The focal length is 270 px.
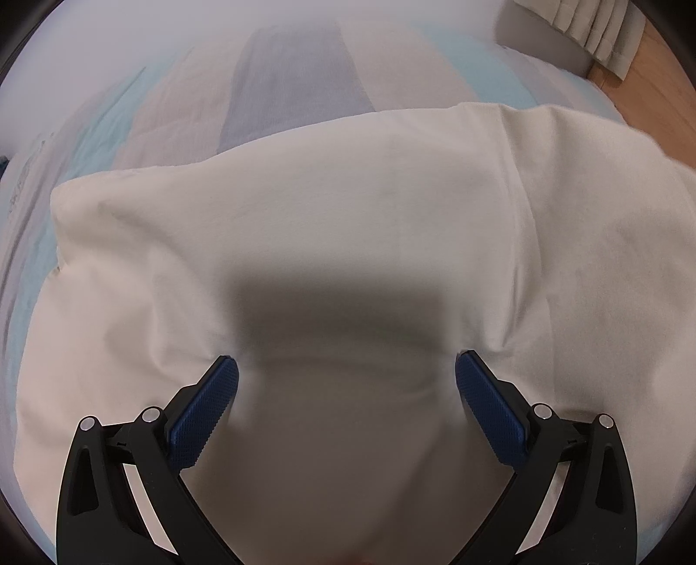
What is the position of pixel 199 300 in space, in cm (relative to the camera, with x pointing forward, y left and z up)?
(12.0, 7.3, -0.8)

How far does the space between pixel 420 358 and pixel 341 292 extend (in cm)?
4.7

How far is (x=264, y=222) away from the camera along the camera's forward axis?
5.01 inches

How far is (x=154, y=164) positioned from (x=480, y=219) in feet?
0.93

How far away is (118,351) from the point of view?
11.5cm

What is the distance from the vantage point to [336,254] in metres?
0.12

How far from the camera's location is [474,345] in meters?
0.12

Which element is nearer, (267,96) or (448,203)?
(448,203)

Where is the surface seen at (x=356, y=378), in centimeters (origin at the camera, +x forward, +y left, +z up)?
(11.5, -0.5, -4.1)

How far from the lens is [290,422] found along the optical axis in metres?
0.11

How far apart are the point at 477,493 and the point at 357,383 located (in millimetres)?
89

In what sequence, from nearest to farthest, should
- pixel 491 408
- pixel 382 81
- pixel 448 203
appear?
pixel 491 408, pixel 448 203, pixel 382 81

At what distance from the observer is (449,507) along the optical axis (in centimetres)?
9.3

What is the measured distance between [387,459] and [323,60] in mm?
342

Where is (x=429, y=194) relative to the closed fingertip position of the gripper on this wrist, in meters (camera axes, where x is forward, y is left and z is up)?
(0.000, -0.044, 0.082)

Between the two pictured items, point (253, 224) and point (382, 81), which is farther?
point (382, 81)

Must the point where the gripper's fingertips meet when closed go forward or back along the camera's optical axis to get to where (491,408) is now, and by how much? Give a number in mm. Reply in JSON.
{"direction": "back", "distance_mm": 52}

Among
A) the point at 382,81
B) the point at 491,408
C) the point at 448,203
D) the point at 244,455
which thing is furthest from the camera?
the point at 382,81

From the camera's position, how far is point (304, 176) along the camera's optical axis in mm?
134

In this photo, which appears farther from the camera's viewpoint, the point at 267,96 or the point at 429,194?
the point at 267,96

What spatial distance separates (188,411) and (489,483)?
0.14m

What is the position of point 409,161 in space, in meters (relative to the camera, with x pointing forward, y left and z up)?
(0.134, -0.035, 0.068)

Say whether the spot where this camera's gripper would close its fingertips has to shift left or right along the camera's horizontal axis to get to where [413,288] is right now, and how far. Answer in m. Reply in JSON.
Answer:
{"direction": "right", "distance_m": 0.031}

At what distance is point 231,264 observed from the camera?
0.401 ft

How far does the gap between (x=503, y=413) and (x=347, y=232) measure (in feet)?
0.33

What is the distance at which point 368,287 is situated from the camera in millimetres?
120

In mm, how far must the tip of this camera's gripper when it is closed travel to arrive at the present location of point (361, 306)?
29
